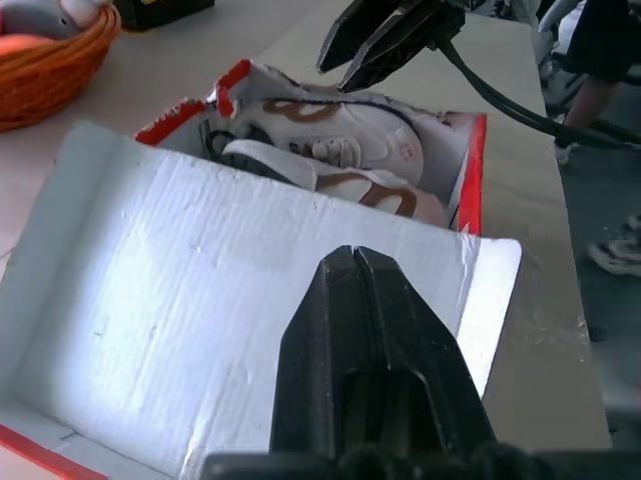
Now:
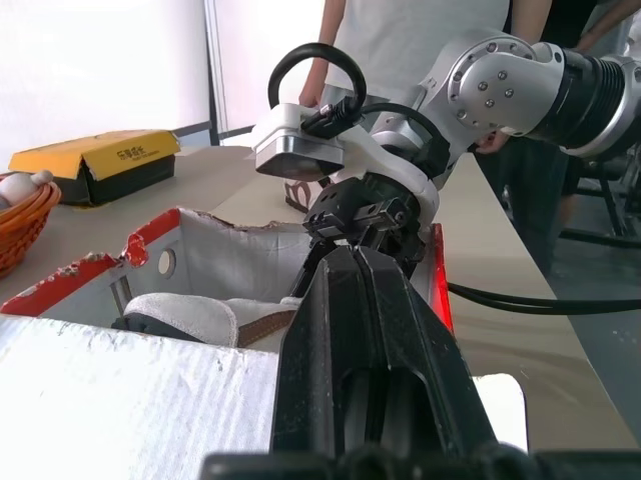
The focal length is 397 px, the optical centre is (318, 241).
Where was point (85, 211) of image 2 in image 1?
[132, 35]
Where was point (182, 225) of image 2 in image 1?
[250, 75]
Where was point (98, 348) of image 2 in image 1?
[223, 180]
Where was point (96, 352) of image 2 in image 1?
[222, 183]
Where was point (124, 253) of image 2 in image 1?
[210, 100]
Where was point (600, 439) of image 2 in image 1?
[556, 297]
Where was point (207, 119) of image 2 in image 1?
out of view
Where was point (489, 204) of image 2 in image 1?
[532, 87]
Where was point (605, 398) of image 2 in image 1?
[571, 271]
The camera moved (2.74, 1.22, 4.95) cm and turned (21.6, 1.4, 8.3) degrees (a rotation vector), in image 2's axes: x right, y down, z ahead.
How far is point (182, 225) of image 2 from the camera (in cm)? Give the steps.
Same point in image 1: (250, 75)
Lens distortion: small
With the camera's turn undone = (250, 75) rotated by (-21.6, -1.4, -8.3) degrees = (234, 244)
Disparity in x = 234 - 182 = 52 px
Pixels from centre = 234 - 318 = -84 px
Depth = (focal length × move right - pixels from centre × move ahead) / disparity = (397 × 2.74 - (-84) × 4.95) / 52 = (1087.78 - (-415.8)) / 52 = 1503.58 / 52 = 28.9 cm
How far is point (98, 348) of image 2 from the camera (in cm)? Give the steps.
Same point in image 1: (223, 180)
Lens distortion: small
With the camera's turn undone = (223, 180) rotated by (-21.6, -1.4, -8.3) degrees = (214, 347)
Disparity in x = 214 - 98 = 116 px
Pixels from centre = 214 - 318 = -104 px
Depth = (focal length × move right - pixels from centre × move ahead) / disparity = (397 × 2.74 - (-104) × 4.95) / 116 = (1087.78 - (-514.8)) / 116 = 1602.58 / 116 = 13.8 cm
